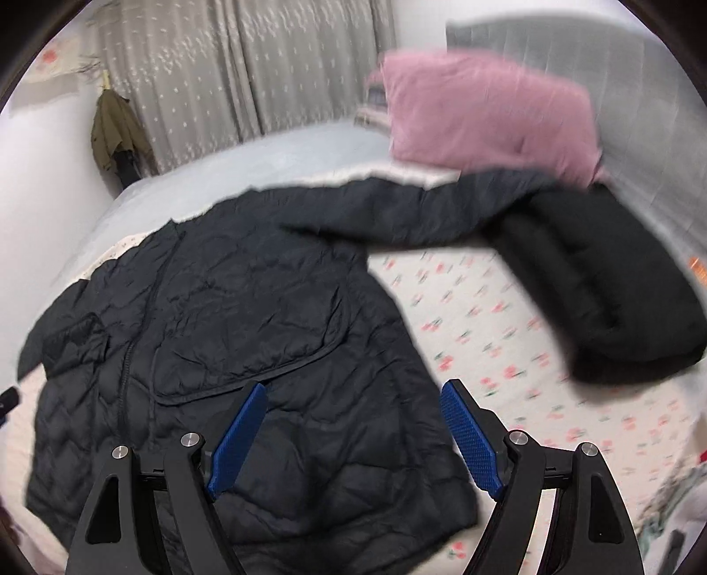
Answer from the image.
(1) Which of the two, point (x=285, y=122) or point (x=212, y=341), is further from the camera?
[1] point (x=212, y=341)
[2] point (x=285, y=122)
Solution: 2
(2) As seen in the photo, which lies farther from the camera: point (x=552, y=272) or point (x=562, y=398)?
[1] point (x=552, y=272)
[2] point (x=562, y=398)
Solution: 1
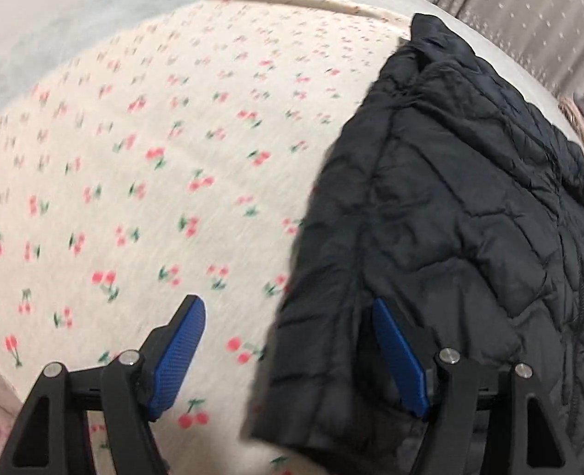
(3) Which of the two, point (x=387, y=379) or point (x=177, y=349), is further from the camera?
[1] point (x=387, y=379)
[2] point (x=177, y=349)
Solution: 1
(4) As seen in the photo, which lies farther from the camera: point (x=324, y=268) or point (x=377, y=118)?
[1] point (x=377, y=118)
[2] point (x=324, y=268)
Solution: 1
